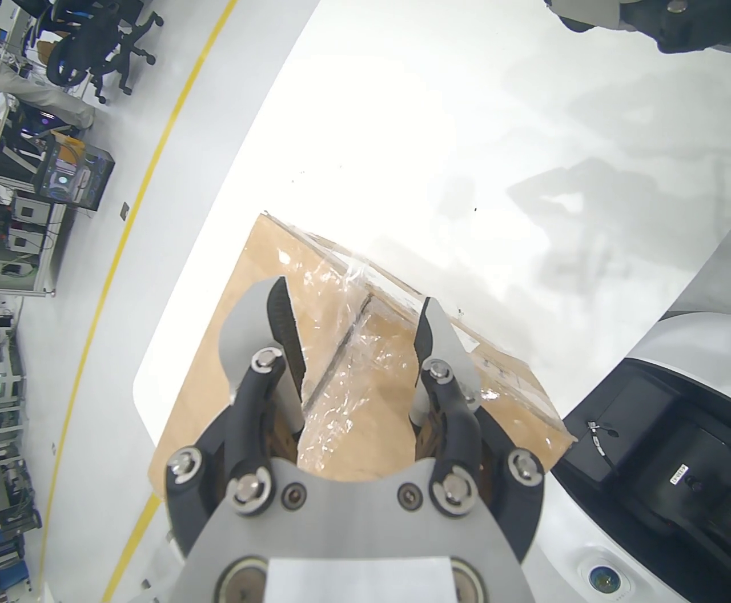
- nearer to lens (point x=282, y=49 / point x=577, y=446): point x=577, y=446
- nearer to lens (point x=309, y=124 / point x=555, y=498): point x=309, y=124
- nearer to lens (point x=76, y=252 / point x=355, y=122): point x=355, y=122
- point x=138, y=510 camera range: 1.674m
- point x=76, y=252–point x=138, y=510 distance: 2.180m
